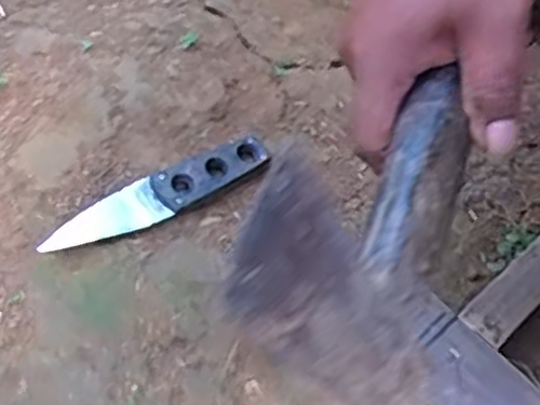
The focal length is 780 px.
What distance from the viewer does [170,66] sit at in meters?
0.52

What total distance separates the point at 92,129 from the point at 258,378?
189 millimetres

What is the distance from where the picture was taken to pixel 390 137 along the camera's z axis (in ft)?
1.13

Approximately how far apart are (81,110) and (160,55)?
69 mm

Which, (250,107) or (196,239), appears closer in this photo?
(196,239)

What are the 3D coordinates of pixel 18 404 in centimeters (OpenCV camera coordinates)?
(-12.9, 10.4, 39.2)

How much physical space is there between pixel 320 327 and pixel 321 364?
0.01m

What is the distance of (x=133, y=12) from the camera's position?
55.5 cm

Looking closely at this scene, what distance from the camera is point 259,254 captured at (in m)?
0.24

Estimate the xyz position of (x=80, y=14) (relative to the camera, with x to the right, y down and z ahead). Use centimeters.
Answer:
(-13.6, -13.5, 55.0)

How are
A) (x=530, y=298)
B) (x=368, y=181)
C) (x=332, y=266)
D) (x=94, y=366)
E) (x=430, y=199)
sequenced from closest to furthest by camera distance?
1. (x=332, y=266)
2. (x=430, y=199)
3. (x=94, y=366)
4. (x=530, y=298)
5. (x=368, y=181)

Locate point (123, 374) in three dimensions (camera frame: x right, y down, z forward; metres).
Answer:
(-0.078, 0.091, 0.410)

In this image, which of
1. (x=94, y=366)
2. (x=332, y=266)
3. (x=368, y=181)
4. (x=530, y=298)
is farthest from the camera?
(x=368, y=181)

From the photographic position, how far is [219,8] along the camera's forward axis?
0.58 meters

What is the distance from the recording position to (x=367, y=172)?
525mm

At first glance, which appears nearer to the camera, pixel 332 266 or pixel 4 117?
pixel 332 266

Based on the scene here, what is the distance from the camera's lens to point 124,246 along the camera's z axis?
0.45 meters

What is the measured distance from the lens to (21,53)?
0.52 metres

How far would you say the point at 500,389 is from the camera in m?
0.42

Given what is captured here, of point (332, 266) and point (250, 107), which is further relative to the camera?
point (250, 107)

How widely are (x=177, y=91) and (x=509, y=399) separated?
10.58 inches

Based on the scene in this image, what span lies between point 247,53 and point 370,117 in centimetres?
23.3

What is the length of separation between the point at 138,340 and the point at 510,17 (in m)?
0.25
